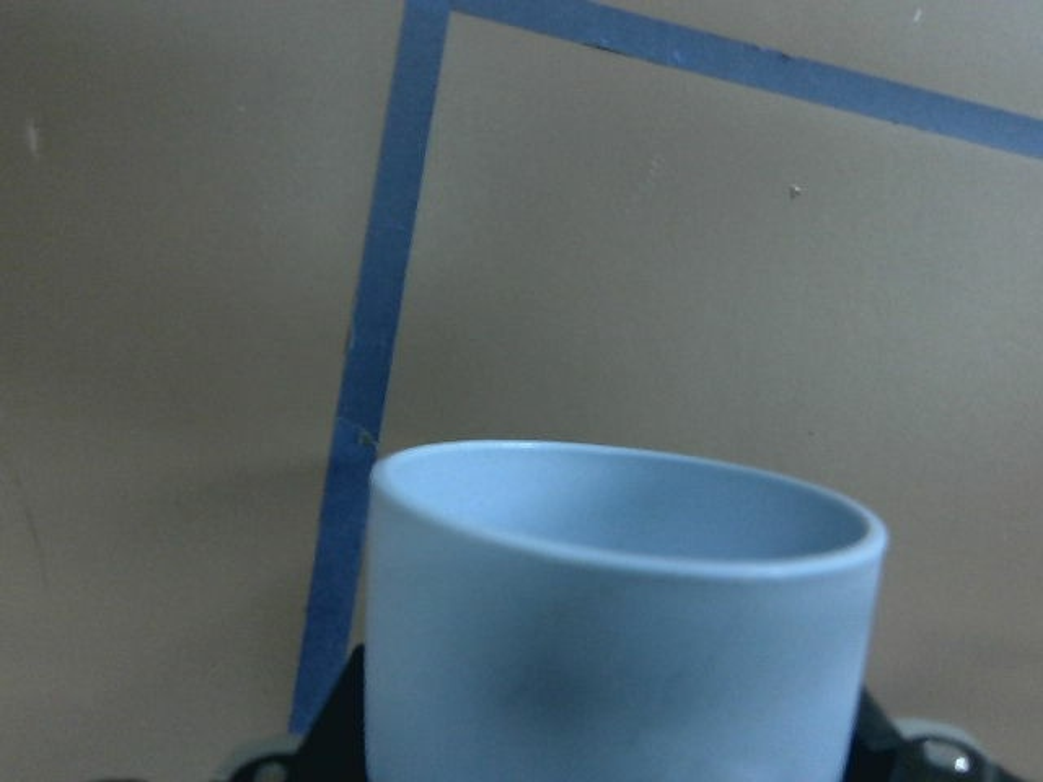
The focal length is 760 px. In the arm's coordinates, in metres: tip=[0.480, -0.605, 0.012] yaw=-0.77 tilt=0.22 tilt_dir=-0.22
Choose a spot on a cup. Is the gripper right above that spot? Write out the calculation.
Cup: pixel (592, 611)
Spot straight below the gripper: (565, 643)
Offset right in the picture ≈ -0.013 m (as if seen from straight overhead; perspective puts the point's pixel right of the landing spot)
Offset up in the picture ≈ 0.028 m
Picture right, in the arm's axes = (cos(yaw), sin(yaw)) = (cos(-0.77), sin(-0.77)) = (0.718, -0.696)
Picture up, in the arm's axes = (-sin(yaw), cos(yaw)) = (0.696, 0.718)
Move = offset right × picture right + offset up × picture up = -0.013 × (0.718, -0.696) + 0.028 × (0.696, 0.718) = (0.010, 0.029) m
New position = tip + move = (0.480, -0.605) + (0.010, 0.029) = (0.490, -0.576) m
Length of the move = √(0.010² + 0.029²) = 0.031 m
Lined up (within 0.02 m)? 0.031 ≥ 0.02, so no
